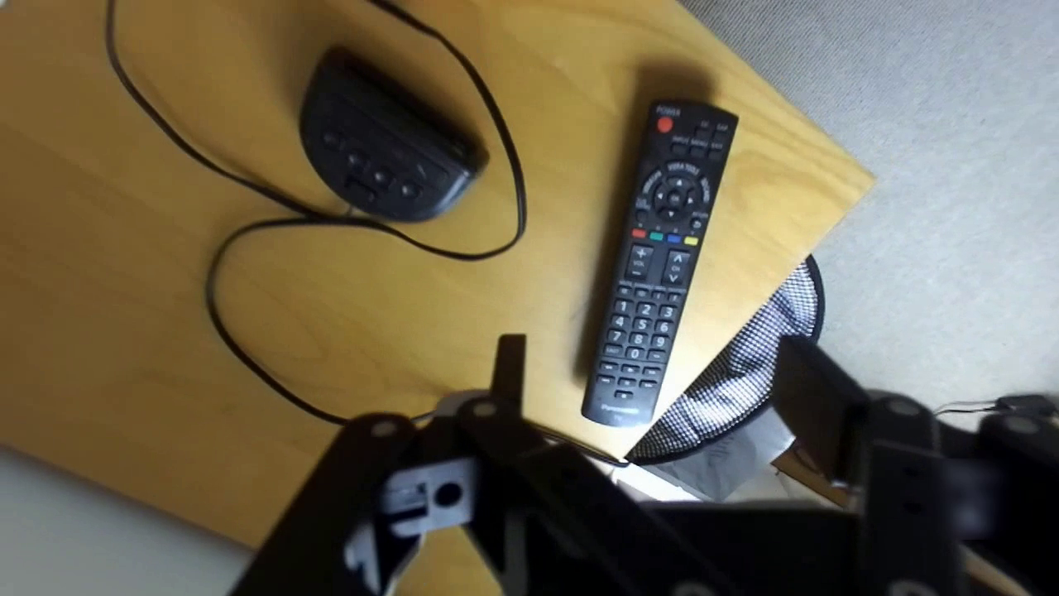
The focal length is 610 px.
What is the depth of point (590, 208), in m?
0.373
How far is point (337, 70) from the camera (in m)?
0.302
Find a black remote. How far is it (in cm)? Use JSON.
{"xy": [658, 273], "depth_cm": 37.0}
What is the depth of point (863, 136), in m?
1.128
